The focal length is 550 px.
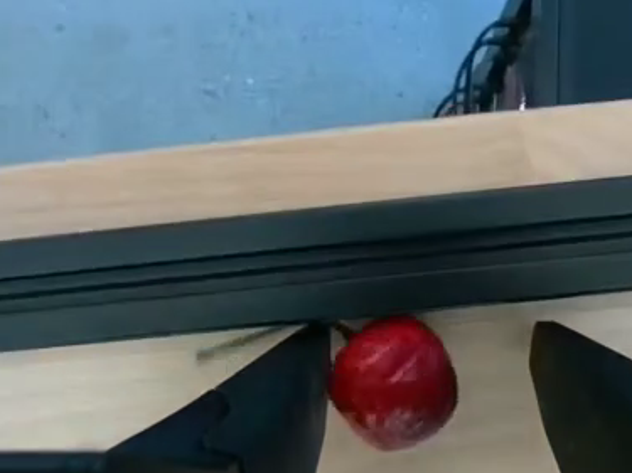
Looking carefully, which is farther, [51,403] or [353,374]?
[51,403]

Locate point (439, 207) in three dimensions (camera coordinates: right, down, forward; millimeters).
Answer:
(22, -5, 95)

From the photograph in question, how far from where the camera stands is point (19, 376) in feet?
0.381

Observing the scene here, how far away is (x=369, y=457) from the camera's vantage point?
10.6 cm

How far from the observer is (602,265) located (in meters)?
0.091

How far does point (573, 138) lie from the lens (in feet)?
0.350

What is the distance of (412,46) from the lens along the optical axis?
31.63 inches

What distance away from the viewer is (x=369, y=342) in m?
0.096

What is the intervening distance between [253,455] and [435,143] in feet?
0.225

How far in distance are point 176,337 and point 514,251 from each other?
2.69 inches

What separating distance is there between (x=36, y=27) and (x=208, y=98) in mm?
288

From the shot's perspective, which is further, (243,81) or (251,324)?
(243,81)

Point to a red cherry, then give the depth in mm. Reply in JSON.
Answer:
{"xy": [395, 382], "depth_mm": 92}

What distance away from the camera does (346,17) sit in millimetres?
817

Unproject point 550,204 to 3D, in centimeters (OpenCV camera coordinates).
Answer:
(4.1, -0.6, 9.2)

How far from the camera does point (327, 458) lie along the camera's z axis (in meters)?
0.107

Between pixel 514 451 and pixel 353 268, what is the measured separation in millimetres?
49

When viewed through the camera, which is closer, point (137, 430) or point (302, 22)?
point (137, 430)
